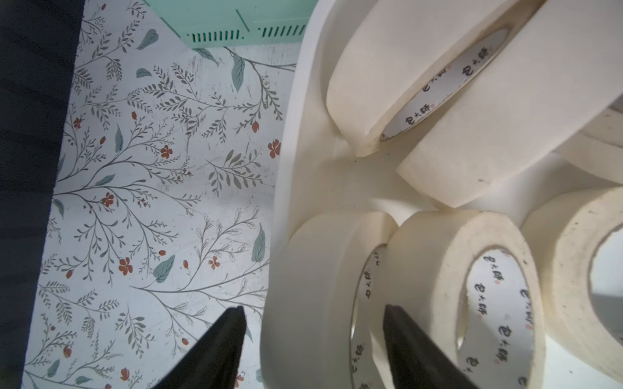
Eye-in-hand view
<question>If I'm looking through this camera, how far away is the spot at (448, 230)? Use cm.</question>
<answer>10.8 cm from the camera.</answer>
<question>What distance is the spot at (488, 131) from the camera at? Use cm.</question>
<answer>That's 8.6 cm.</answer>
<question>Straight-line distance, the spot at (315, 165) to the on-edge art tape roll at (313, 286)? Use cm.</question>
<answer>Around 7.8 cm, point to point.</answer>
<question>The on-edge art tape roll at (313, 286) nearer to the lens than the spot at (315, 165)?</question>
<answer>Yes.</answer>
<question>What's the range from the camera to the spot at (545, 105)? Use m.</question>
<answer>Close to 0.076 m.</answer>
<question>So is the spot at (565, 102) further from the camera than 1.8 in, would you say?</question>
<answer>Yes.</answer>
